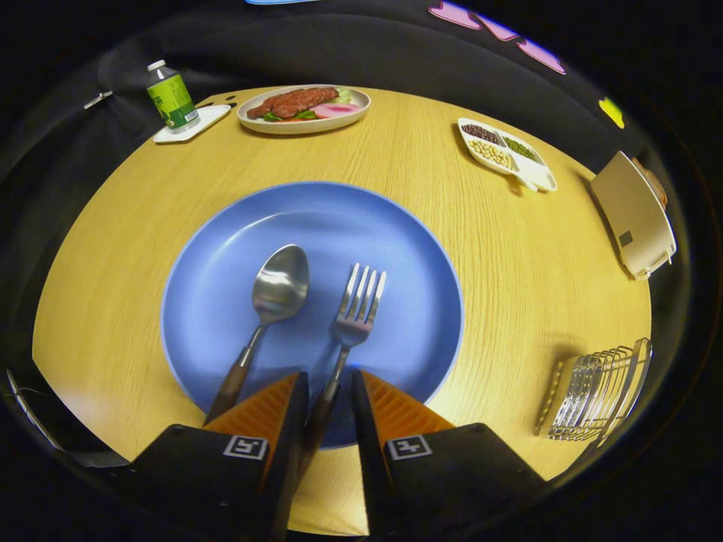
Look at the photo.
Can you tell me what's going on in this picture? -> A gripper with black and orange fingers is over a wooden table, at the handle of a fork that lies beside a spoon on a blue plate, with dishes of food, a bottle, a toaster and a wire rack around it.
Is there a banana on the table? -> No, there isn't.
How far away does the tabletop seen at <522, 257> sit from the point where this was shot? -> Estimated at 20.5 centimeters.
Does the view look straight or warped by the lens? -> Warped, like a fisheye view
